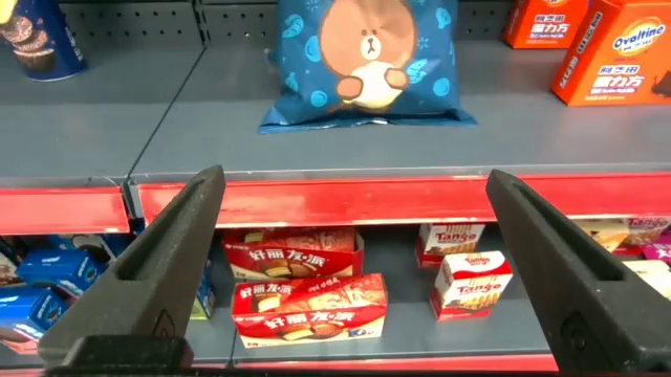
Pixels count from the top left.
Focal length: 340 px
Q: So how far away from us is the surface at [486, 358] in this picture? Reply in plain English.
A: The surface at [486, 358] sits about 580 mm away.
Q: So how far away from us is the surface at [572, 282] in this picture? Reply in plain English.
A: The surface at [572, 282] sits about 77 mm away.
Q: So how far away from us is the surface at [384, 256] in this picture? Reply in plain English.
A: The surface at [384, 256] sits about 702 mm away.
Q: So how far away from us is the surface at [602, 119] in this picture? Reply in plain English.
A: The surface at [602, 119] sits about 367 mm away.
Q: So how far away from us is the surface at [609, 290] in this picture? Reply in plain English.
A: The surface at [609, 290] sits about 72 mm away.
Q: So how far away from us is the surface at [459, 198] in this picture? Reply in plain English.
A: The surface at [459, 198] sits about 315 mm away.
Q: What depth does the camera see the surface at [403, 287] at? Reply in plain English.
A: Maybe 659 mm.
